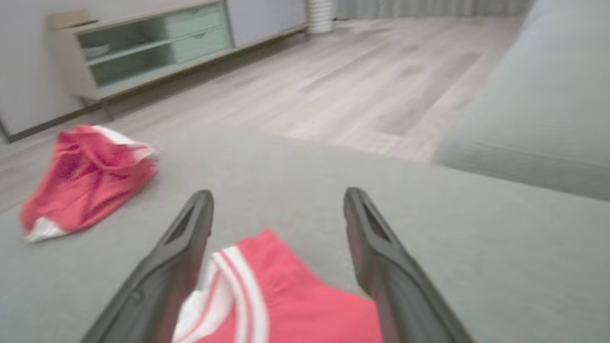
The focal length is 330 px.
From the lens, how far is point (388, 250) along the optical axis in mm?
82

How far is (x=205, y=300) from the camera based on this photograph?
0.685 feet

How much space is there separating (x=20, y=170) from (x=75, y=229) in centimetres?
150.5

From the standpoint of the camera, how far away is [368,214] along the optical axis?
0.316 ft

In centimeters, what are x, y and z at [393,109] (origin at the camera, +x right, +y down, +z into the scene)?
(37.7, -26.4, 145.7)

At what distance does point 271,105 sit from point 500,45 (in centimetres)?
148.9

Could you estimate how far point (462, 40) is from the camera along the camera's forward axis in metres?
2.312

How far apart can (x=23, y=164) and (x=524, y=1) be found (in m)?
3.658

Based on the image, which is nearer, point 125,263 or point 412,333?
point 412,333

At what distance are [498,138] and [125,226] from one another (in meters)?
0.494

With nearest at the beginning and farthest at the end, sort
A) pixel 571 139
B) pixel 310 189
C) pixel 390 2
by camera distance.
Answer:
pixel 310 189 → pixel 571 139 → pixel 390 2

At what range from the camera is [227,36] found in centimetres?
225.4

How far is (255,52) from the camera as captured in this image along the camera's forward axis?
9.500 feet

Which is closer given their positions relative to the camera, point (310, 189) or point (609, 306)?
point (609, 306)

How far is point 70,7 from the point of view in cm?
174.8

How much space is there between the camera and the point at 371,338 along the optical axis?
0.178m

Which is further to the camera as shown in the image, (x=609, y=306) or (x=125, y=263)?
(x=125, y=263)

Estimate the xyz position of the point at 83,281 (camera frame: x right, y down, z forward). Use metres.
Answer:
(-0.193, 0.097, 0.267)

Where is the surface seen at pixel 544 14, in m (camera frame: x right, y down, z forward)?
(0.811, -0.533, 1.166)

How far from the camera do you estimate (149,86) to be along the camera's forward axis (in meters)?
2.319

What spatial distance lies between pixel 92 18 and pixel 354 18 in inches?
108.26

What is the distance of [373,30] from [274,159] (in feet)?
9.827

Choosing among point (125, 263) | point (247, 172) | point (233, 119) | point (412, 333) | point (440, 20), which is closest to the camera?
point (412, 333)
